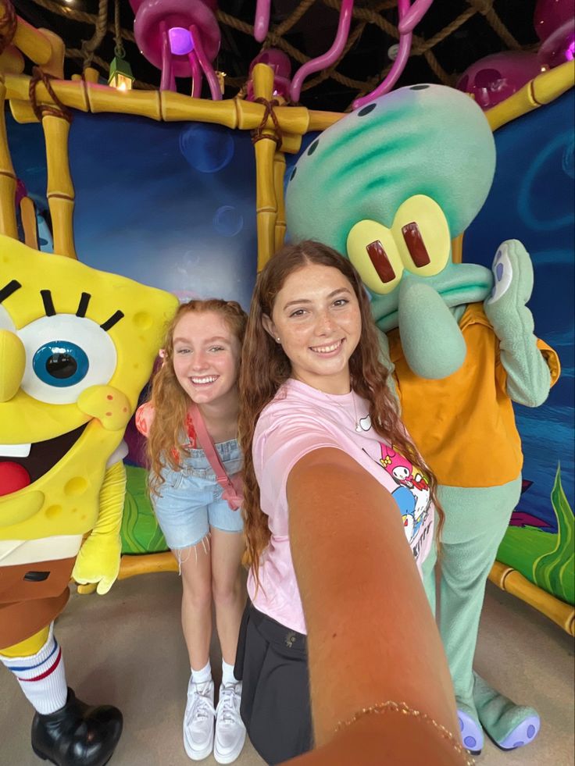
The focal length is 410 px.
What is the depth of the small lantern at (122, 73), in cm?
160.4
